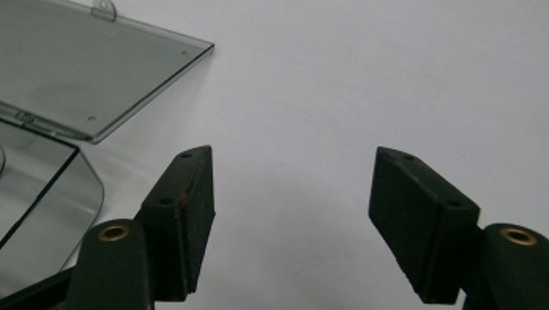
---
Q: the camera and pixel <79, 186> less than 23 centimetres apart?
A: yep
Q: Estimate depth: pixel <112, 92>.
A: about 19.7 centimetres
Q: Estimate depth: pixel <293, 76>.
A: about 23.1 centimetres
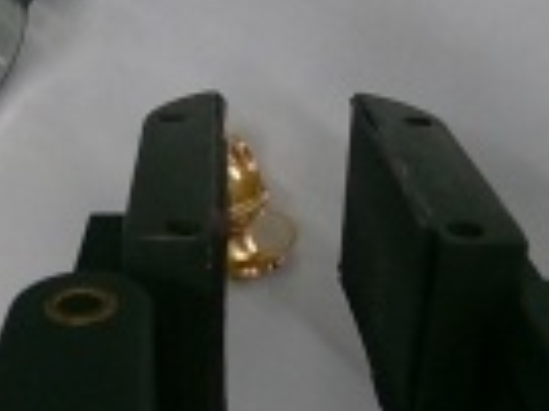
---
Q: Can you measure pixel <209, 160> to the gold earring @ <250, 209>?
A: about 4.7 centimetres
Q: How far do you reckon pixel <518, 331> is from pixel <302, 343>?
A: about 6.1 centimetres
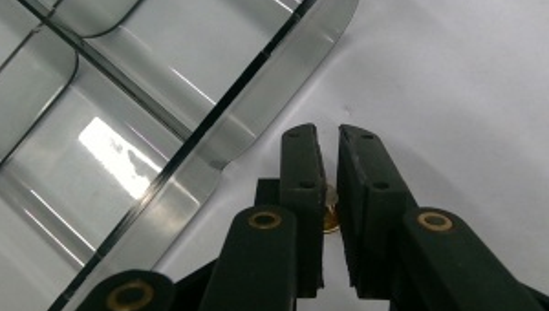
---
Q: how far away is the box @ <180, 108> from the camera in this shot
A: about 12.5 centimetres
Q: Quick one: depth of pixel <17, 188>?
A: about 13.0 centimetres
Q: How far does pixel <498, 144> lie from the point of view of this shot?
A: about 11.4 centimetres
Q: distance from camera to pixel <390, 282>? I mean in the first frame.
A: about 16.2 centimetres
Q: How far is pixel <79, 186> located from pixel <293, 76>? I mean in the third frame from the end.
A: about 14.5 centimetres
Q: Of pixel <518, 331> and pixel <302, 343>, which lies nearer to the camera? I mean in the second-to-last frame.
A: pixel <518, 331>
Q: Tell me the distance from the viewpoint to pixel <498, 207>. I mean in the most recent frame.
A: about 11.2 centimetres
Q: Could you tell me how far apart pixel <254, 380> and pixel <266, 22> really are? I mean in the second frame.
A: about 5.4 centimetres
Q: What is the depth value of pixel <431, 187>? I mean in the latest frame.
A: about 11.5 centimetres
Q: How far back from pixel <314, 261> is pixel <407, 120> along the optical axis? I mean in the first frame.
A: about 5.3 centimetres
